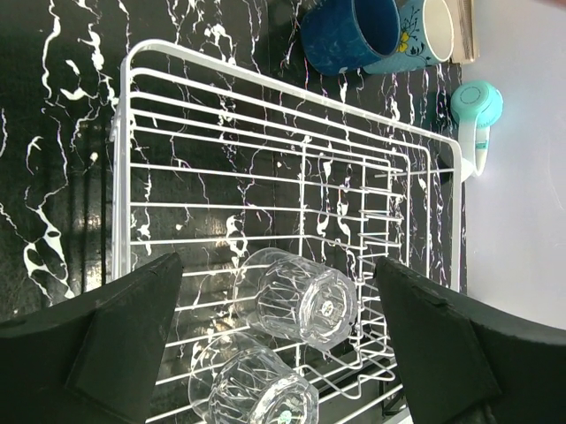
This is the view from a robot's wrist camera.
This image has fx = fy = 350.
Depth of the spot at (73, 68) from the viewer?
A) 5 inches
B) 10 inches
=> B
Need the closer of the spot at (399, 147) and the spot at (243, 150) to the camera.
A) the spot at (243, 150)
B) the spot at (399, 147)
=> A
Give the depth of the spot at (254, 215) relative to the camera.
A) 54 inches
B) 22 inches
C) 35 inches
D) 15 inches
=> D
